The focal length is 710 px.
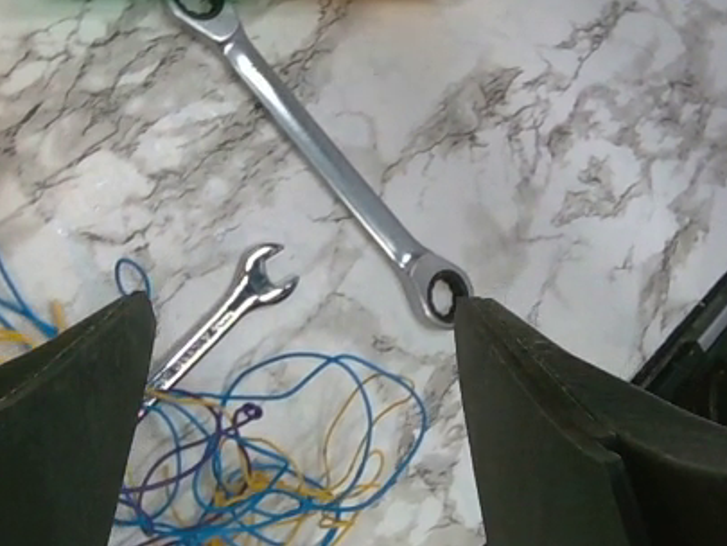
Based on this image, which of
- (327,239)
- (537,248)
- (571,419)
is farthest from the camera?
(537,248)

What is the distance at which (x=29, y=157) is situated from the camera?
0.952 ft

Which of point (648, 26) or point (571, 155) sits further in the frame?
point (648, 26)

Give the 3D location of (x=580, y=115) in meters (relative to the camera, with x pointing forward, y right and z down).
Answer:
(0.469, 0.145, -0.105)

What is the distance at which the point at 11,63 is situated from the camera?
0.290m

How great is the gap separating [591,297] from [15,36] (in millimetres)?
356

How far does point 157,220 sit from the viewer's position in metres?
0.316

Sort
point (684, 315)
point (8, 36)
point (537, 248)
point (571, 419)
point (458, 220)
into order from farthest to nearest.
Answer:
point (684, 315) → point (537, 248) → point (458, 220) → point (8, 36) → point (571, 419)

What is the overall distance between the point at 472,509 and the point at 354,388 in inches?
3.83

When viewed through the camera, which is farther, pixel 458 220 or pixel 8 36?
pixel 458 220

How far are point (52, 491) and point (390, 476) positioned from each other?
285 mm

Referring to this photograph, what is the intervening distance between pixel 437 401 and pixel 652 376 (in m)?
0.175

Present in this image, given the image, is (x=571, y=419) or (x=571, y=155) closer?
(x=571, y=419)

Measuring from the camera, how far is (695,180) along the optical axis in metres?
0.523

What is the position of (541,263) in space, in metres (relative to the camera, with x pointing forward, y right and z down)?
(0.433, 0.108, -0.006)

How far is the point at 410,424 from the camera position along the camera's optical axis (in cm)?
37.3

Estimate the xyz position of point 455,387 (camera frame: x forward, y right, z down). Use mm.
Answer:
(390, 50, 62)

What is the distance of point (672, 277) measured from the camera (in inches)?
19.53

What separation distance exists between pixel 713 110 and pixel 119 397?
21.66 inches

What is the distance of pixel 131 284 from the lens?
1.007 ft

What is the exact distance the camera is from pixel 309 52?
0.367m

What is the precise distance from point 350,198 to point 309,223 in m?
0.025

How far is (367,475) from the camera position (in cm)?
35.6
